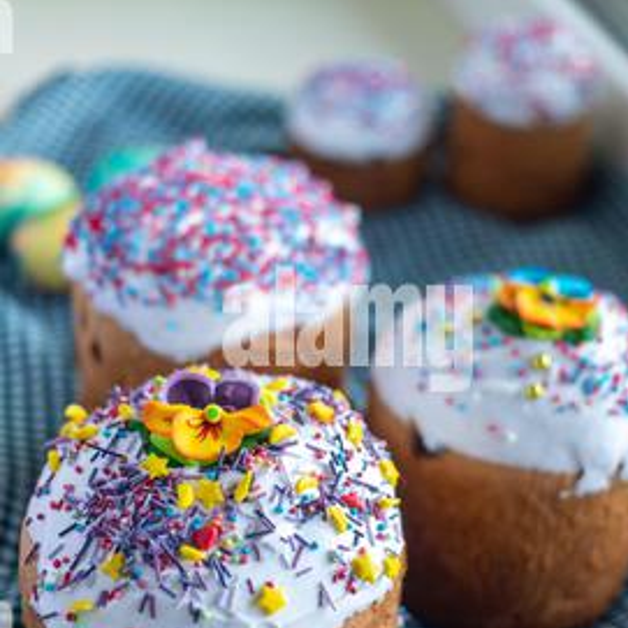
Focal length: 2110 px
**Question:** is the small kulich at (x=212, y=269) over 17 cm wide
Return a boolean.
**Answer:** False

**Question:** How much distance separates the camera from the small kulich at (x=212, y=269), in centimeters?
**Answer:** 70.8

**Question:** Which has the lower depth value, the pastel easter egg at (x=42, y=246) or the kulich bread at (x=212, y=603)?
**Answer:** kulich bread

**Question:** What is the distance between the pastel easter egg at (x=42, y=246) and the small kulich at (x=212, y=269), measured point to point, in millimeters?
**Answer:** 182

